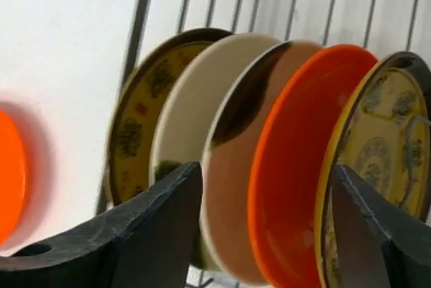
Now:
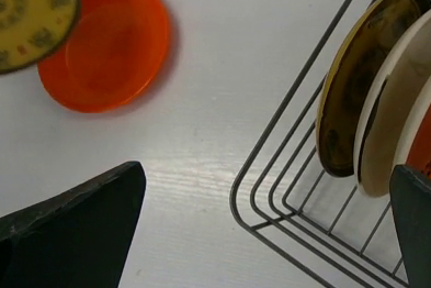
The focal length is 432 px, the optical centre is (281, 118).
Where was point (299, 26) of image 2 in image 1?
hidden
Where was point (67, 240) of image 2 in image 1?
on the gripper
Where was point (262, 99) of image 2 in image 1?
hidden
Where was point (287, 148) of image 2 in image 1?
hidden
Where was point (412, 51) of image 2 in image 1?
[176, 128]
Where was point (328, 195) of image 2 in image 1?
hidden
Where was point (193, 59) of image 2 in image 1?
[65, 160]
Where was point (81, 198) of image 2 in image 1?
on the gripper
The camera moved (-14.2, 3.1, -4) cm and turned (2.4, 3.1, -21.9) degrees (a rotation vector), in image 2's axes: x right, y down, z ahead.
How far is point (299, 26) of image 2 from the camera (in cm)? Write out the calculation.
Same point in image 1: hidden, so can't triangulate
Depth ≈ 42.3 cm
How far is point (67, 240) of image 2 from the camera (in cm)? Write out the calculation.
Same point in image 1: it moves with the camera, so can't triangulate
Depth ≈ 9.8 cm
